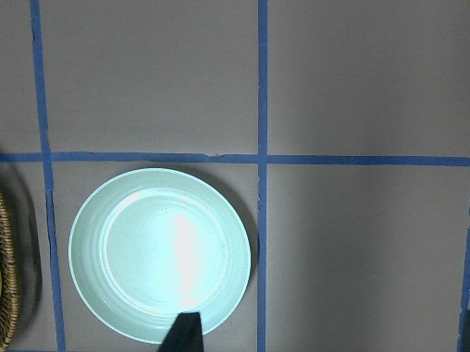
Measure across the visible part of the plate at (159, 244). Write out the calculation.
Real span ≈ 19.9 cm
Opposite edges: (71, 272), (246, 236)
Apparent span = sqrt((246 - 71)^2 + (272 - 236)^2) = 179 px
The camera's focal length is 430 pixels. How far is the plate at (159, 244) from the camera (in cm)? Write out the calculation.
Distance from the camera = focal length * real span / apparent span = 430 * 19.9 / 179 = 47.8 cm
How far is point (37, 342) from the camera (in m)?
0.512
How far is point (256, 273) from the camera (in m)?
0.499
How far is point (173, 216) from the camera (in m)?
0.483
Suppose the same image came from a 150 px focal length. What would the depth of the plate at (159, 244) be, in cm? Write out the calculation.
Distance from the camera = focal length * real span / apparent span = 150 * 19.9 / 179 = 16.7 cm
